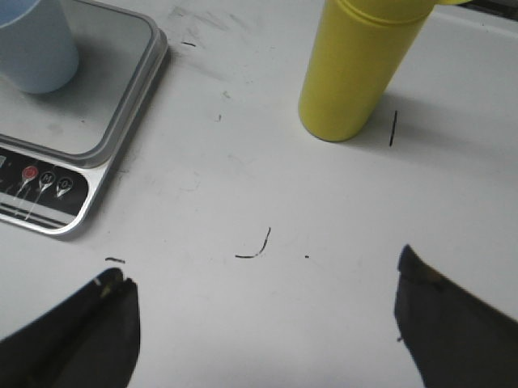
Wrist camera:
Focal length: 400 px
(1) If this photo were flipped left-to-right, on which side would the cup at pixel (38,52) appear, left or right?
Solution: right
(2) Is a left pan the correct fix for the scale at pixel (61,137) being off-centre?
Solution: yes
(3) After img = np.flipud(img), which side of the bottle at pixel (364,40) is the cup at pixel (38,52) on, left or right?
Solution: left
